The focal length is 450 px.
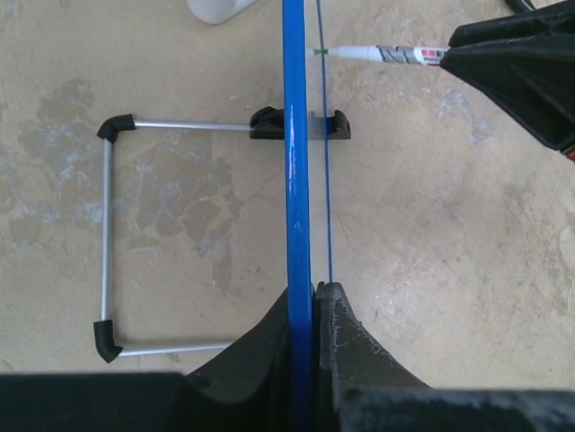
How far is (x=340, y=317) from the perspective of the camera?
0.115 m

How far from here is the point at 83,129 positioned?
0.314 meters

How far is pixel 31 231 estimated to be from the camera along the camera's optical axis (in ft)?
0.989

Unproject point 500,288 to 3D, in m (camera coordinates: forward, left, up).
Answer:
(0.358, -0.178, -0.061)

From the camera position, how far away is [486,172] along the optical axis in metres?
0.368

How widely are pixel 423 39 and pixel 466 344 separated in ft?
0.841

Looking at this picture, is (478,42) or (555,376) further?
(555,376)

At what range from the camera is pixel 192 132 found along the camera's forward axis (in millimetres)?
327

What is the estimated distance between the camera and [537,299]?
36.4 cm

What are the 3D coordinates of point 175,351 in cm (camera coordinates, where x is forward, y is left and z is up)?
(30.7, 7.3, -9.0)

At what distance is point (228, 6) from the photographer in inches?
12.37

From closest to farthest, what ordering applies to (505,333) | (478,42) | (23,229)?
(478,42), (23,229), (505,333)

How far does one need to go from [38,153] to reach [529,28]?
30.1 cm

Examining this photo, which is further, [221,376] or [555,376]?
[555,376]

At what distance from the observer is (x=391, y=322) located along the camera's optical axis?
337mm

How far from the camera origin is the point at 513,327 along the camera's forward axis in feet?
1.168

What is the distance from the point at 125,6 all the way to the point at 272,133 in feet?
0.441

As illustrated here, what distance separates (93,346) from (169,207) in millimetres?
100

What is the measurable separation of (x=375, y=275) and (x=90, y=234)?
0.654ft

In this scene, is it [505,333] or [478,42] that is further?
[505,333]

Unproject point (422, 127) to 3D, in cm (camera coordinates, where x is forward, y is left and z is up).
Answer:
(36.1, -11.2, 7.3)

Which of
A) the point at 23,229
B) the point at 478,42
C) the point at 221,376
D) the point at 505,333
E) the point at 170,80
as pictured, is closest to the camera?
the point at 221,376

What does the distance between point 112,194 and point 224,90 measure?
0.106 meters
